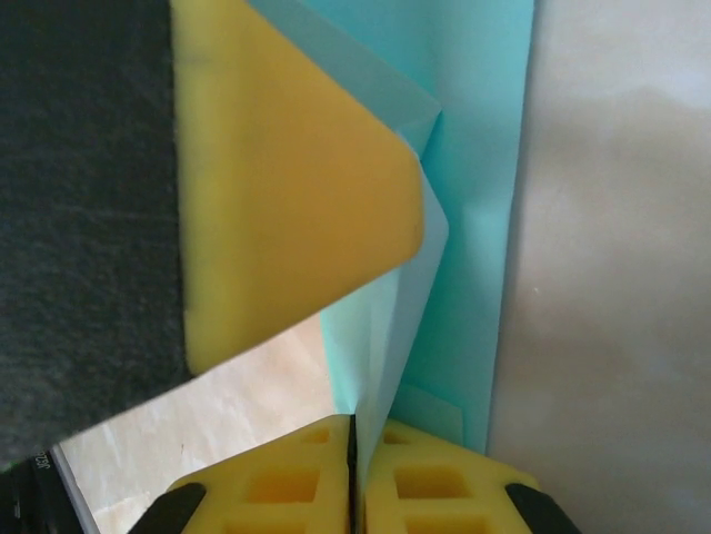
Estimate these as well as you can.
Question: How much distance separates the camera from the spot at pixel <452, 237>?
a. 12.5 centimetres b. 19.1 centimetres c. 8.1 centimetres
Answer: c. 8.1 centimetres

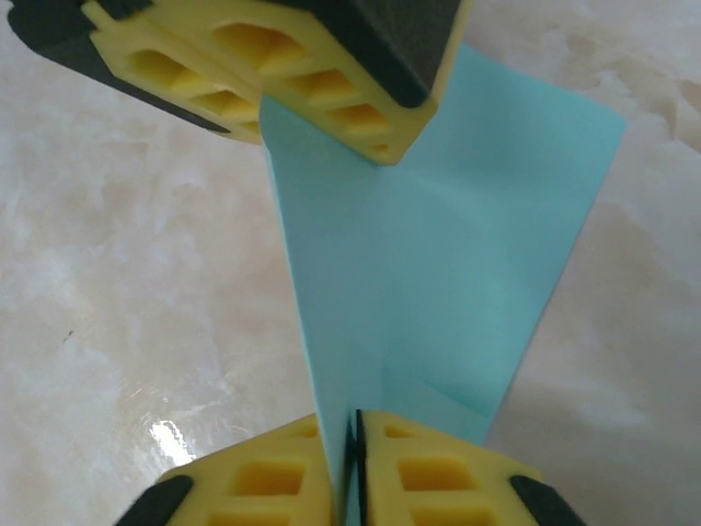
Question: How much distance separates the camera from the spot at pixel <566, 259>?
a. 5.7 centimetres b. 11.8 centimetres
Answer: b. 11.8 centimetres

